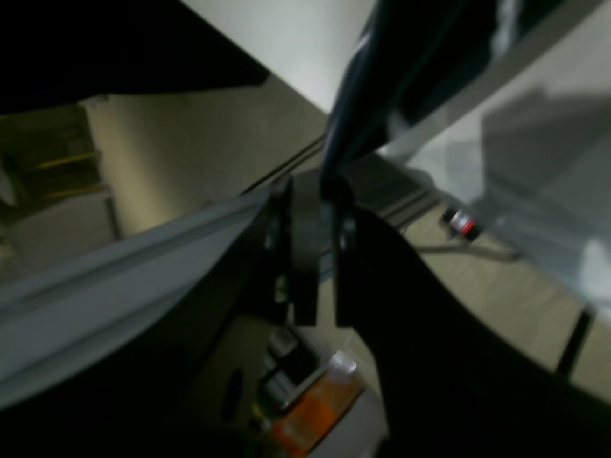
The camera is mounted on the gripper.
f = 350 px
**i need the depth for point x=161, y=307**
about 165 mm

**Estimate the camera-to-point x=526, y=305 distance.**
about 895 mm

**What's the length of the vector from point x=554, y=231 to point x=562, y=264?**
about 13 mm

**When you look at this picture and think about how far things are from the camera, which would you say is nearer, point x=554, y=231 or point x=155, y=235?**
point x=554, y=231

